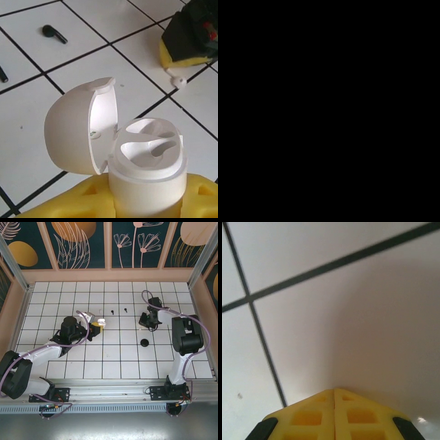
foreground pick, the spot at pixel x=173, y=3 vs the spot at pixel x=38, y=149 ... the spot at pixel x=38, y=149
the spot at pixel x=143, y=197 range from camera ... 3 inches
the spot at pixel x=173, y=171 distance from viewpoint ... 3 inches
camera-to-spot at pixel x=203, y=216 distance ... 3 inches
